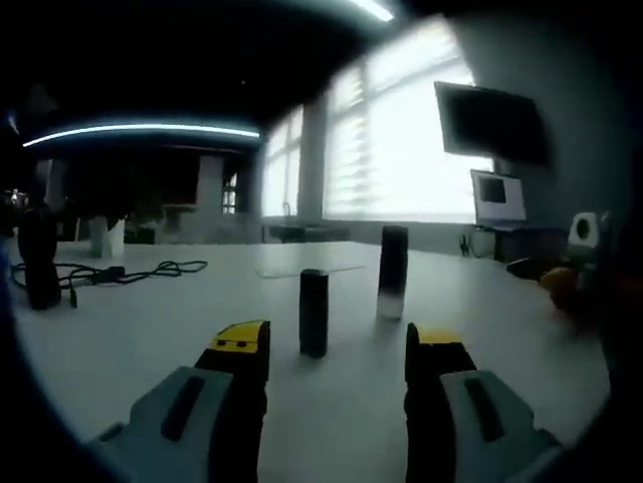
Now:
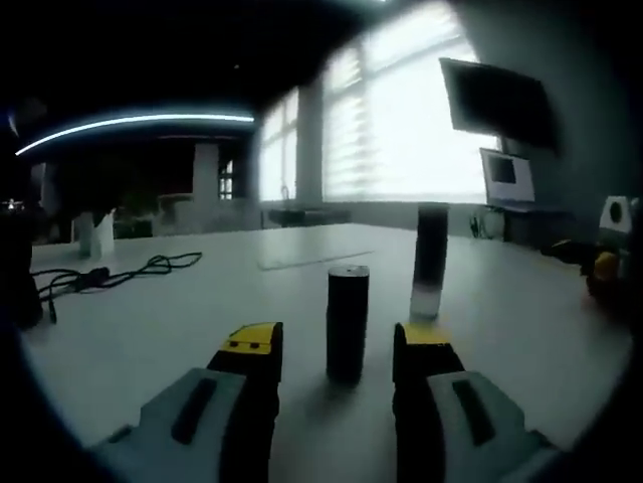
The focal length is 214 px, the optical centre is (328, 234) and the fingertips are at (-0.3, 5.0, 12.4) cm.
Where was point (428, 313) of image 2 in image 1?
[393, 315]
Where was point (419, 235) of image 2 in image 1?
[383, 252]
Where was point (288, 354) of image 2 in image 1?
[275, 353]
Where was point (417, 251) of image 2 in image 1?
[382, 262]
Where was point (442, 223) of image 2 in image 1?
[402, 239]
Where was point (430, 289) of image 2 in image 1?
[393, 295]
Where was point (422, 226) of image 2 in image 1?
[385, 245]
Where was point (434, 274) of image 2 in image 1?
[396, 282]
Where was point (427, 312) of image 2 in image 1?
[392, 314]
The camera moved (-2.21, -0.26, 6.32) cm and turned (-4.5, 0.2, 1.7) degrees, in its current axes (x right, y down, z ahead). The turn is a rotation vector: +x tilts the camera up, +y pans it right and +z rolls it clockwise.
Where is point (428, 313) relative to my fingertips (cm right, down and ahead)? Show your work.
In image 1: (393, 315)
Lens distortion: too large to triangulate
Depth by eye ~ 20.8 cm
Right of the camera ~ 11.1 cm
Down from the camera ~ 8.8 cm
From the fingertips = (right, down, depth) - fingertips = (11.1, 8.8, 20.8) - (-0.3, 5.0, 12.4) = (11.4, 3.8, 8.4) cm
Would the fingertips close on that exact spot? no
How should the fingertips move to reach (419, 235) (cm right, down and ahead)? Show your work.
In image 1: (383, 252)
Lens distortion: too large to triangulate
Depth by eye ~ 19.9 cm
Right of the camera ~ 9.0 cm
Down from the camera ~ 0.1 cm
From the fingertips = (right, down, depth) - fingertips = (9.0, 0.1, 19.9) - (-0.3, 5.0, 12.4) = (9.3, -4.9, 7.5) cm
Would the fingertips close on that exact spot? no
